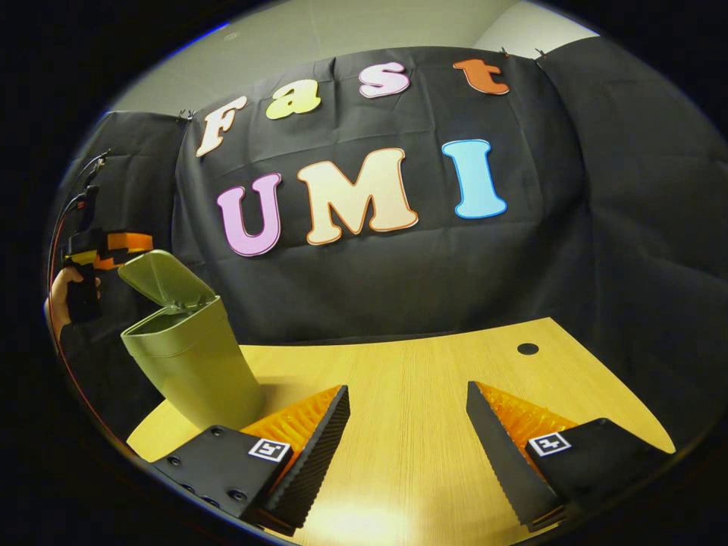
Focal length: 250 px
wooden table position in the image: (413, 371)
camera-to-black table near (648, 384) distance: No black table visible
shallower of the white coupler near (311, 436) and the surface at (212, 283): Not in view
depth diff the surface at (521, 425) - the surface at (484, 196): -60.4 centimeters
